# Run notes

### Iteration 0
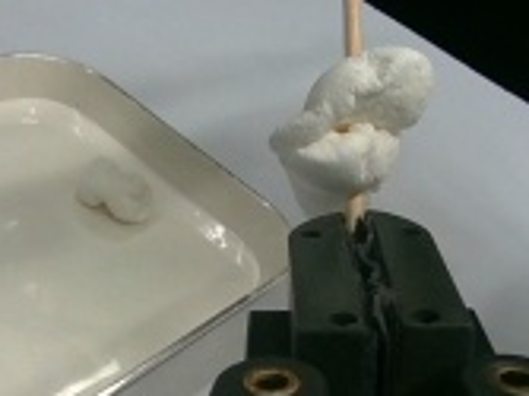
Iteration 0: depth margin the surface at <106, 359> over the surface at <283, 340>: 11.6 centimetres
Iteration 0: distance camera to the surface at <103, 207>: 26.5 centimetres

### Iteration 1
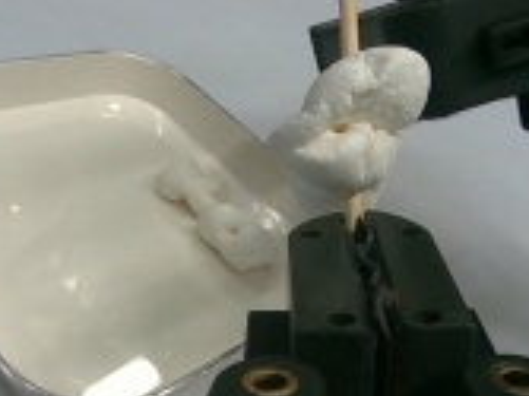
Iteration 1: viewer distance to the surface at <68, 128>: 28.5 centimetres
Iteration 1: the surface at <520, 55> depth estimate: 16.4 centimetres
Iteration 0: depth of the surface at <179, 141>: 28.4 centimetres
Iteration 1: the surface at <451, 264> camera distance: 31.4 centimetres
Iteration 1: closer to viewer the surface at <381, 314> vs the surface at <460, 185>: the surface at <381, 314>
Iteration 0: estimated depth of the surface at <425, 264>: 9.6 centimetres
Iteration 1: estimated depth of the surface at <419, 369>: 7.8 centimetres
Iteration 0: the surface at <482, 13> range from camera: 82.6 centimetres
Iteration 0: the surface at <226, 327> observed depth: 23.7 centimetres
